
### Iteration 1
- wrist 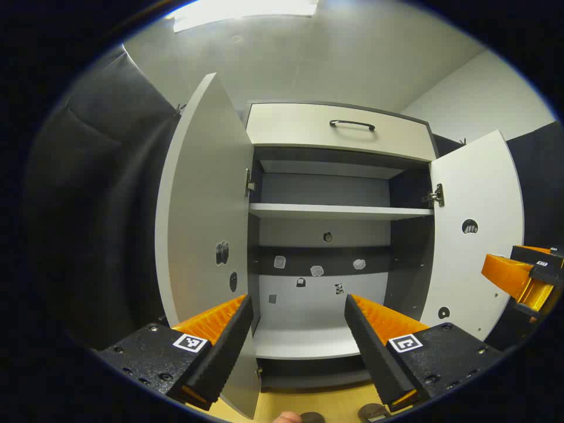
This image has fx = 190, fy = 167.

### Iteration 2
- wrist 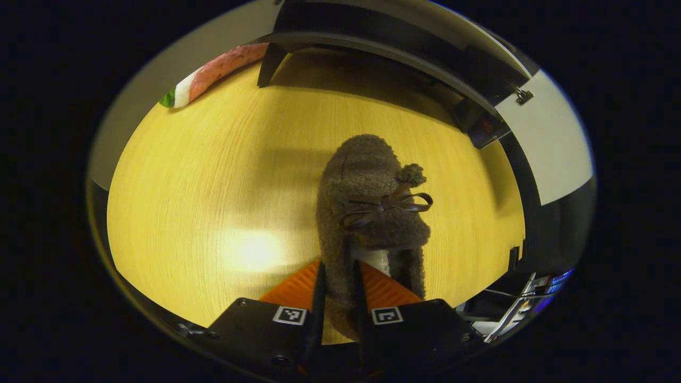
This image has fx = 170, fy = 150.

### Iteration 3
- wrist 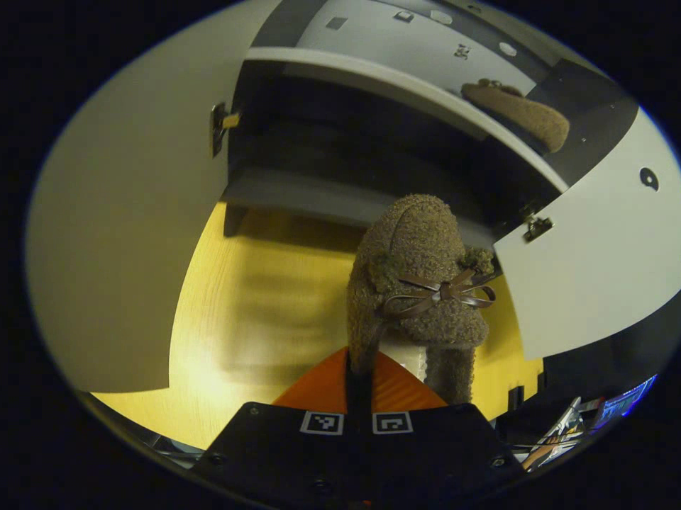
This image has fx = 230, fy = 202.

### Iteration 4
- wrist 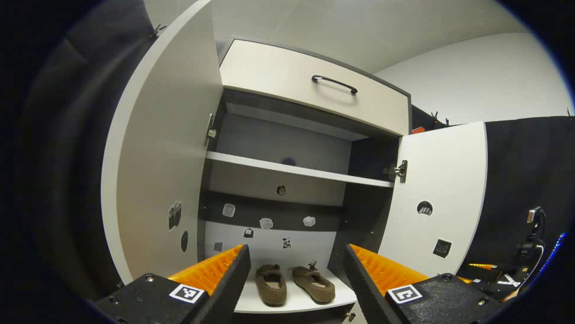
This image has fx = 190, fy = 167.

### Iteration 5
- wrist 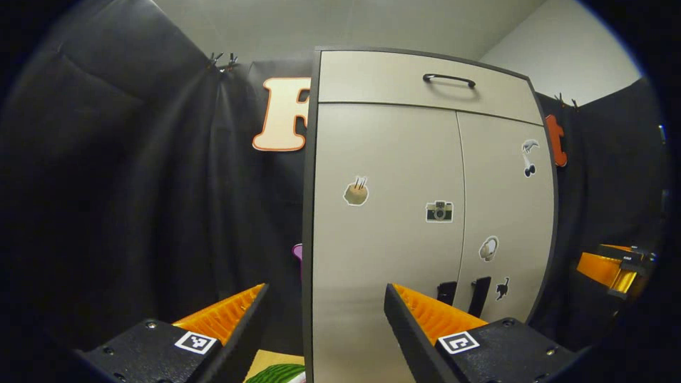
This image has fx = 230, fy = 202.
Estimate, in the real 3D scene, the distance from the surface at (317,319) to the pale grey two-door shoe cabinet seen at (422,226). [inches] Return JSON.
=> {"estimate_in": 9.9}
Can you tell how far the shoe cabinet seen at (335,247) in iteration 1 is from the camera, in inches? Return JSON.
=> {"estimate_in": 25.5}
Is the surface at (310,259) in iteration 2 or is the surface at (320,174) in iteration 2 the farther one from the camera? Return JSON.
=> {"estimate": "surface at (320,174) in iteration 2"}
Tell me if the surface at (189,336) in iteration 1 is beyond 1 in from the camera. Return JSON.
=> {"estimate": true}
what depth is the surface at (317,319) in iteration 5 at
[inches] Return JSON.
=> {"estimate_in": 13.2}
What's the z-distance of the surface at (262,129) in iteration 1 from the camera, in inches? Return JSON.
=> {"estimate_in": 17.2}
